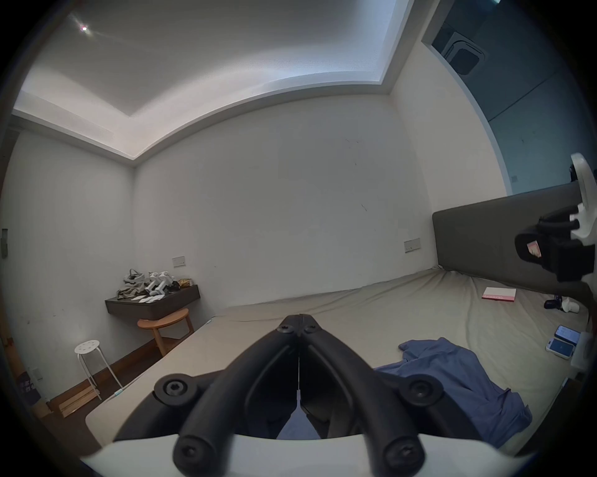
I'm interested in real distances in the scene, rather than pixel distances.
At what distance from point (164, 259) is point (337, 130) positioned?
2169 millimetres

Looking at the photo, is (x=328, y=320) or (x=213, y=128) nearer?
(x=328, y=320)

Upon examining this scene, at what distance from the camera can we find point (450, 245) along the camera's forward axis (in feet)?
3.547

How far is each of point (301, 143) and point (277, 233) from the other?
0.832m

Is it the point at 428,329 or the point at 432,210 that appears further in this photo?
the point at 432,210

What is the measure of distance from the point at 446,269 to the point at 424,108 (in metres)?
1.391

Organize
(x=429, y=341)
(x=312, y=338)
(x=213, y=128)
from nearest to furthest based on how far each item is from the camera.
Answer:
(x=312, y=338), (x=429, y=341), (x=213, y=128)

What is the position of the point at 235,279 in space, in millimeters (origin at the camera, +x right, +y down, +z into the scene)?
(-559, 351, 1465)

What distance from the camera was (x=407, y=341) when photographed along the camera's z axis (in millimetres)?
559

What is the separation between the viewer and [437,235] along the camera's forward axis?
1.251 metres

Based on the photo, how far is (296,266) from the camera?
142.4cm

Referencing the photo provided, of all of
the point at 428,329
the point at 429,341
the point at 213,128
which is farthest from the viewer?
the point at 213,128

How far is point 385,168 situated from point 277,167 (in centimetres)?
95.5

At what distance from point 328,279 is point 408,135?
5.275 ft

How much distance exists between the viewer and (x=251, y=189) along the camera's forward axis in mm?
1451

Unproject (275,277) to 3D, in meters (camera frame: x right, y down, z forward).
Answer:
(-0.192, 0.319, 1.437)

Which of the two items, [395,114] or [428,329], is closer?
[428,329]

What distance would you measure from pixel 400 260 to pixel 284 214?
1.070m

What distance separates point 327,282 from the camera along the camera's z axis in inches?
55.33

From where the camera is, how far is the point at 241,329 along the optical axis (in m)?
0.992

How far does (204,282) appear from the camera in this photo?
1.491 meters

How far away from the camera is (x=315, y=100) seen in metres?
1.406

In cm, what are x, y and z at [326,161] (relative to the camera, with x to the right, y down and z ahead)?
(23.5, -66.3, 140.4)
